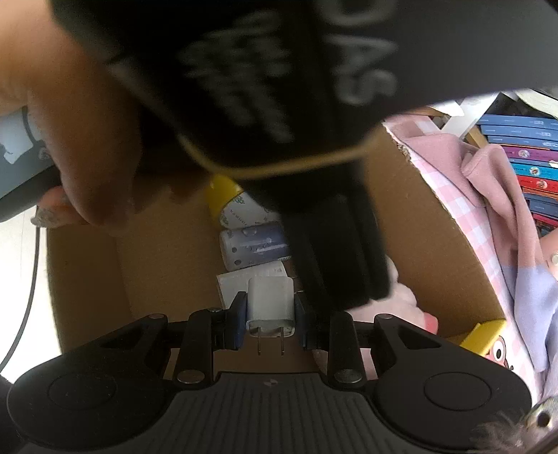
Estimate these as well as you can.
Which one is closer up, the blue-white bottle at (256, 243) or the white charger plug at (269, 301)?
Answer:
The white charger plug
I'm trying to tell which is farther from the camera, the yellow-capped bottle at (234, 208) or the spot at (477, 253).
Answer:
The spot at (477, 253)
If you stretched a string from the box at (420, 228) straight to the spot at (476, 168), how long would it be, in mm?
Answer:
240mm
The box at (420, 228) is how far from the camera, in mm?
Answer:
167mm
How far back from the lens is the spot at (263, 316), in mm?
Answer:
122mm
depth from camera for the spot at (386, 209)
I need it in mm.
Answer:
191mm
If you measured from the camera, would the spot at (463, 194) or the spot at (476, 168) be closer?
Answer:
The spot at (476, 168)
